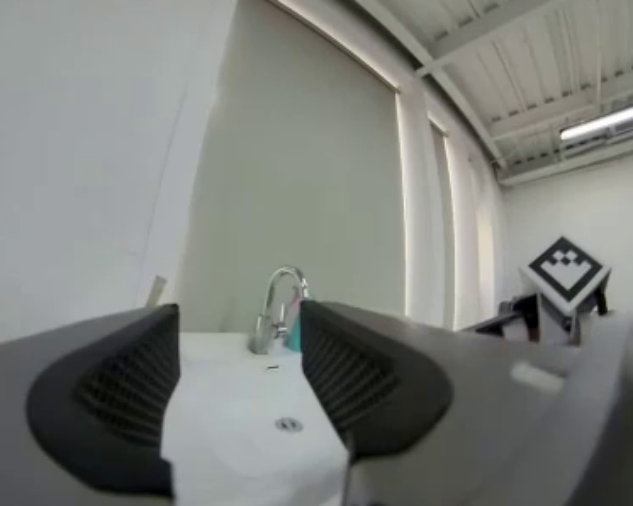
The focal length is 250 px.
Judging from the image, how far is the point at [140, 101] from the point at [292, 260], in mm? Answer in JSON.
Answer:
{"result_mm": 809}
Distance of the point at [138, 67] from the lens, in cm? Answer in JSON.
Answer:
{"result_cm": 47.6}
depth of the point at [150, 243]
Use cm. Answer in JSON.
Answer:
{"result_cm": 55.1}
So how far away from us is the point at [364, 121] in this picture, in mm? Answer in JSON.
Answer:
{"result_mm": 1515}
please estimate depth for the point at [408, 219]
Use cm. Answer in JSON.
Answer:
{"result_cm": 182.6}
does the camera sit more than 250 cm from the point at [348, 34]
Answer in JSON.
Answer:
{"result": false}
